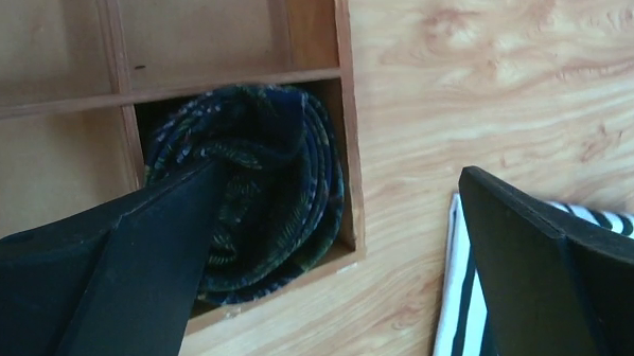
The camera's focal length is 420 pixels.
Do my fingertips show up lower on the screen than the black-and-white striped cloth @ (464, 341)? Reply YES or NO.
NO.
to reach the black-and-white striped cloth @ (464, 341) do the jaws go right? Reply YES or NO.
YES
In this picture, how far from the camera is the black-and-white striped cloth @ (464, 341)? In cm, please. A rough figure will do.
About 30 centimeters.
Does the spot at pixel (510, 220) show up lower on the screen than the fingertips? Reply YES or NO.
YES.
